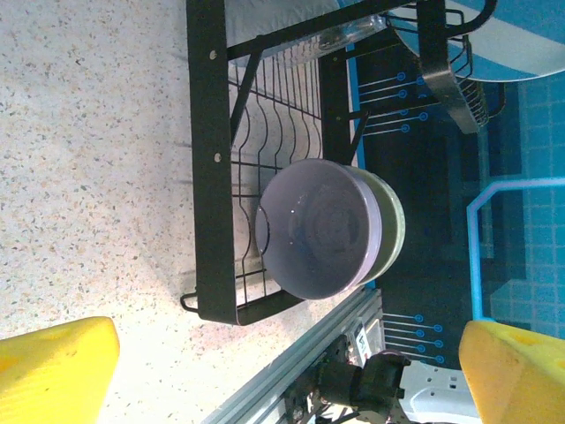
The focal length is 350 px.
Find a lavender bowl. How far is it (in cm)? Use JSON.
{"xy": [313, 228], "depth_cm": 42.9}
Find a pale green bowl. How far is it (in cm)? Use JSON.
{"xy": [388, 221], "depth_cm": 39.5}
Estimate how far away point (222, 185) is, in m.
0.308
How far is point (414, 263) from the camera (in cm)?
77.1
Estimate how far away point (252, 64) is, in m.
0.300
